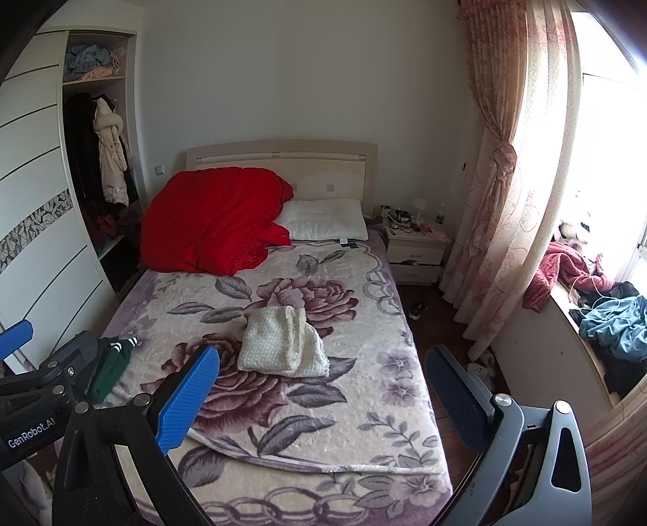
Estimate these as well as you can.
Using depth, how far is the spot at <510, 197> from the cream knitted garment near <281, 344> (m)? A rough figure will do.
Best guess: 1.5 metres.
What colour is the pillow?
The pillow is white.
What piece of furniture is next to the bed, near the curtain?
A white nightstand is next to the bed.
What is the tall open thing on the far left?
a wardrobe
